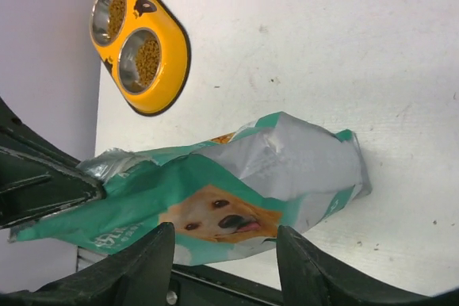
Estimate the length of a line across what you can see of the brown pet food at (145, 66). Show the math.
True span ≈ 10.1 cm
Opposite edges: (141, 84), (153, 37)
Span in the image = sqrt((153 - 141)^2 + (84 - 37)^2) = 49 px
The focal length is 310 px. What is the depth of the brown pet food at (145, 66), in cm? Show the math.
Distance from the camera = focal length * true span / span in the image = 310 * 10.1 / 49 = 63.9 cm
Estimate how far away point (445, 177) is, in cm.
39.0
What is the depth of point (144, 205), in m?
0.230
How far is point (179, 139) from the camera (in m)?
0.653
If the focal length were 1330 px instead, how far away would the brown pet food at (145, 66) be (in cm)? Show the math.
Distance from the camera = focal length * true span / span in the image = 1330 * 10.1 / 49 = 274.1 cm
